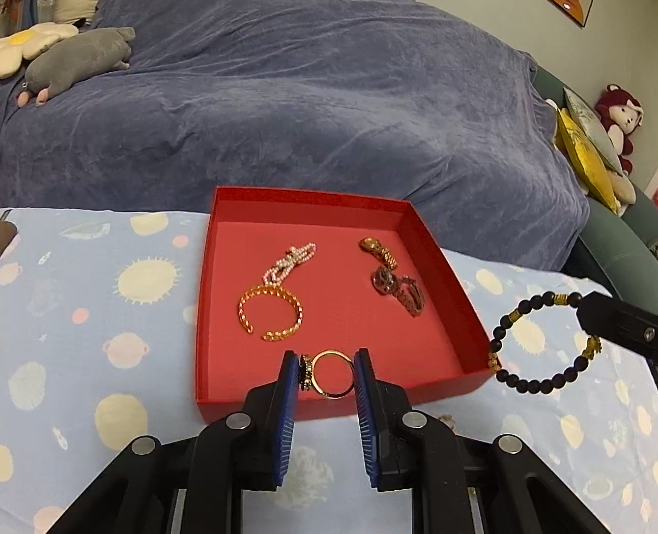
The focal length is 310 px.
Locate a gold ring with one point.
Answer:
[331, 374]

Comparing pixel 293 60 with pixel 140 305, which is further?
pixel 293 60

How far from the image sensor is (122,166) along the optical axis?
65.6cm

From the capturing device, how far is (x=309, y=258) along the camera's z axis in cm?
34.3

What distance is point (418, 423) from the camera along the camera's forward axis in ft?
0.238

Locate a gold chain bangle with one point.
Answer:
(271, 313)

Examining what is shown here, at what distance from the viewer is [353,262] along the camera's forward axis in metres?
0.357

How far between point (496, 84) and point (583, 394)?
1.311 metres

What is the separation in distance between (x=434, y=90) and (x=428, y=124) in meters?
0.277

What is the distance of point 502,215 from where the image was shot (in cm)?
86.3

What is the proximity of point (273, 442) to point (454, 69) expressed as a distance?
4.564 feet

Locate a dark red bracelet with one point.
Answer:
(401, 290)

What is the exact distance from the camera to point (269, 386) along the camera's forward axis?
0.317 feet

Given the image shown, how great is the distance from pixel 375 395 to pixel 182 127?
2.510 ft

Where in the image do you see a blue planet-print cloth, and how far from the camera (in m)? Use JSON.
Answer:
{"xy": [73, 349], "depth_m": 0.197}

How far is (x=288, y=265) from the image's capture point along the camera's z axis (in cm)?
31.5

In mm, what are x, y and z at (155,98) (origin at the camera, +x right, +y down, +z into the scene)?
(-438, -435, 633)

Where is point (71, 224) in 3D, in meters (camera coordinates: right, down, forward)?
(-0.316, -0.058, 0.290)

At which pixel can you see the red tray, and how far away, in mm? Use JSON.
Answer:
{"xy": [342, 407], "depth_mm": 209}

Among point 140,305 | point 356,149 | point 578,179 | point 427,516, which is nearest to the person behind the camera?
point 427,516

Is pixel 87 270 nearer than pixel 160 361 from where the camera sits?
No

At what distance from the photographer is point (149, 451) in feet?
0.195

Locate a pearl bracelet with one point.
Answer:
(289,262)
